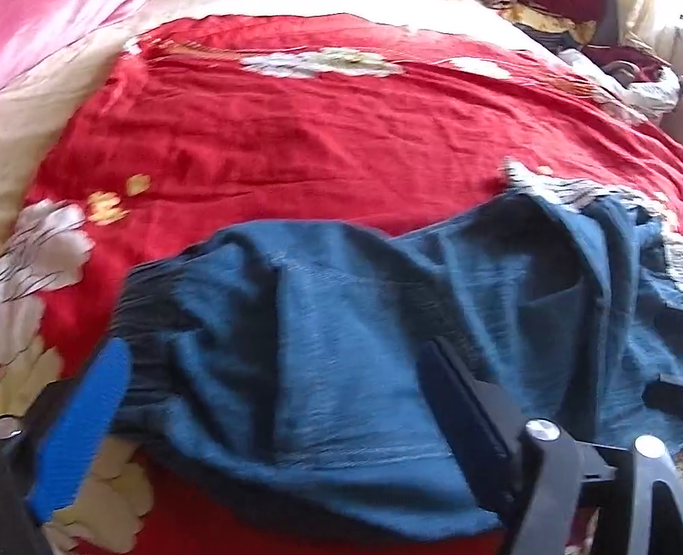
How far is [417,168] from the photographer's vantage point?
0.361 meters

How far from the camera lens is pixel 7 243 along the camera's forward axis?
9.10 inches

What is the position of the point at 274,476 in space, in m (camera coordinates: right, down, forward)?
(-0.023, 0.078, 0.151)

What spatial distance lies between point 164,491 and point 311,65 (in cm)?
48.9

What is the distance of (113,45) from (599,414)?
2.542ft

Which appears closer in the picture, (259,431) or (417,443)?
(259,431)

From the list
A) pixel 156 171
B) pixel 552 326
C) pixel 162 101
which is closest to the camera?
pixel 552 326

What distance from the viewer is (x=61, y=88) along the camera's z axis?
419 mm

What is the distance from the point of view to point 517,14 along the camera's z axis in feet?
4.661

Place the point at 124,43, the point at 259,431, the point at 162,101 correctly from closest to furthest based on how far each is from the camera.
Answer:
the point at 259,431
the point at 162,101
the point at 124,43

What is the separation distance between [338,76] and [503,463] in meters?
0.476

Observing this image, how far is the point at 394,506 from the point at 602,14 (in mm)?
2147

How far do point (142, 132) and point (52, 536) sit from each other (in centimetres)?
31.2

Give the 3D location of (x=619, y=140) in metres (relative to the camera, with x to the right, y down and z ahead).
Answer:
(0.409, -0.177, 0.489)

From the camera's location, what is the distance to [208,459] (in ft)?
0.485

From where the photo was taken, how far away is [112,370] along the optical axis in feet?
0.305

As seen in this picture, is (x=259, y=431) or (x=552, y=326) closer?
(x=259, y=431)

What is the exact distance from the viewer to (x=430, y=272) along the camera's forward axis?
0.785ft

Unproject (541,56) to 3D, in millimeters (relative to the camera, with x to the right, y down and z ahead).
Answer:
(442, -440, 733)

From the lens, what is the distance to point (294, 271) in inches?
7.79

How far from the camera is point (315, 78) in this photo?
45.6 cm

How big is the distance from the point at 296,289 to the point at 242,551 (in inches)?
4.95

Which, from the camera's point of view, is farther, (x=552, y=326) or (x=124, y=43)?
(x=124, y=43)
